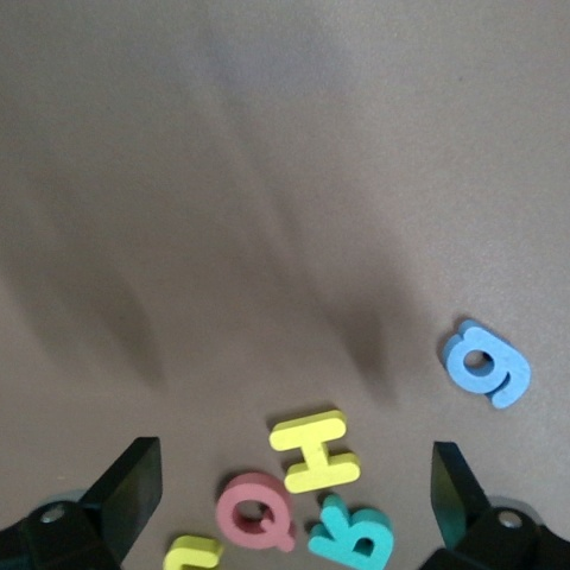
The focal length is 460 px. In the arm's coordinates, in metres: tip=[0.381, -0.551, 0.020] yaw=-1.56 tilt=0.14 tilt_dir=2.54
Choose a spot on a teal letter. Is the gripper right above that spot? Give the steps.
Teal letter: at (353, 532)
Where the gripper would land: (305, 433)
Gap right in the image: about 0.019 m
Gap up in the image: about -0.046 m
Image right, in the arm's axes = (cos(yaw), sin(yaw)) = (cos(-1.56), sin(-1.56)) = (0.011, -1.000)
Image up, in the arm's axes = (-sin(yaw), cos(yaw)) = (1.000, 0.011)
Move = gap right * image right + gap up * image up = 0.019 * (0.011, -1.000) + (-0.046) * (1.000, 0.011) = (-0.046, -0.020) m
New position = tip + move = (0.381, -0.551) + (-0.046, -0.020) = (0.335, -0.571) m
Length of the move = sqrt((-0.046)^2 + (-0.020)^2) = 0.050 m
Lined up (within 0.02 m)? 0.050 >= 0.02, so no
